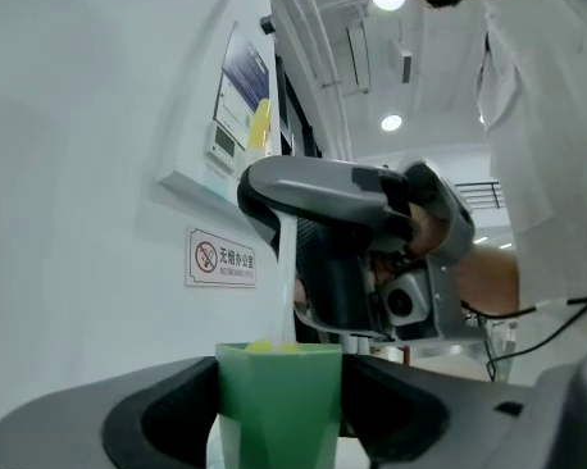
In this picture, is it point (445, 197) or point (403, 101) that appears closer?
point (445, 197)

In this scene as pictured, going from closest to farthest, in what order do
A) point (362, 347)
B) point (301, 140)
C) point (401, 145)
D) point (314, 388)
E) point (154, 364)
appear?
point (314, 388) → point (154, 364) → point (362, 347) → point (301, 140) → point (401, 145)

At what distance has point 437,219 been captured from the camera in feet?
0.388

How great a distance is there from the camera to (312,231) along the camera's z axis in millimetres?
132

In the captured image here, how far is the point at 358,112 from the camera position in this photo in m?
4.581

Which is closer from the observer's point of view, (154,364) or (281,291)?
(281,291)

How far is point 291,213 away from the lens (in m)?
0.109

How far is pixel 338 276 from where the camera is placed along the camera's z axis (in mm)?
128

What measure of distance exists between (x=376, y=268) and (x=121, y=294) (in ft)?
1.005

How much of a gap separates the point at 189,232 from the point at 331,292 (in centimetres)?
31.9

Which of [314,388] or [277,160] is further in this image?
[277,160]

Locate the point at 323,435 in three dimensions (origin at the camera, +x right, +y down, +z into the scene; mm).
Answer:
(14, 83, 55)

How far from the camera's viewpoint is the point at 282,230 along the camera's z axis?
107mm

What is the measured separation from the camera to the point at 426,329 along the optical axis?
0.310 ft

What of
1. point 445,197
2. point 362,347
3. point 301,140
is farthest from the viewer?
point 301,140

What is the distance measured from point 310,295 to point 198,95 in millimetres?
464

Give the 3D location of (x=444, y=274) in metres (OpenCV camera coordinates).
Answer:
(0.094, 0.023, 0.103)

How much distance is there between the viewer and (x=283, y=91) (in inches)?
92.61

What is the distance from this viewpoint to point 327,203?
10.4cm

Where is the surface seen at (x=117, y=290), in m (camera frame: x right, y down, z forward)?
(-0.235, 0.068, 0.191)

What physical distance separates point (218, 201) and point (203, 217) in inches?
1.89

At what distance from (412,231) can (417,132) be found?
659.8 centimetres

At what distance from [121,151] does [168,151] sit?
0.281 feet
